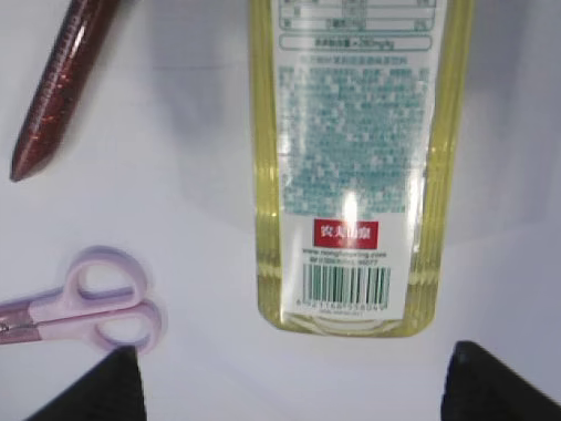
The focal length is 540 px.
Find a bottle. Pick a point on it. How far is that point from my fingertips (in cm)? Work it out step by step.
Where the fingertips would meet: pixel (291, 359), depth: about 12.1 cm
Bottle: pixel (346, 165), depth: about 14.4 cm
Ahead = object depth - fingertip depth = 14.4 - 12.1 = 2.3 cm
Right of the fingertips: about 1.5 cm
Down from the fingertips: about -4.7 cm
Total distance = sqrt(ahead^2 + right^2 + down^2) = sqrt(2.3^2 + 1.5^2 + (-4.7)^2) = 5.4 cm
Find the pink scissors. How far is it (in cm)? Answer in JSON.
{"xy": [61, 310], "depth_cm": 24.7}
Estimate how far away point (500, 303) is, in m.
0.226
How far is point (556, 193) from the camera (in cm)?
20.5
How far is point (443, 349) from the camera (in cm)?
23.9
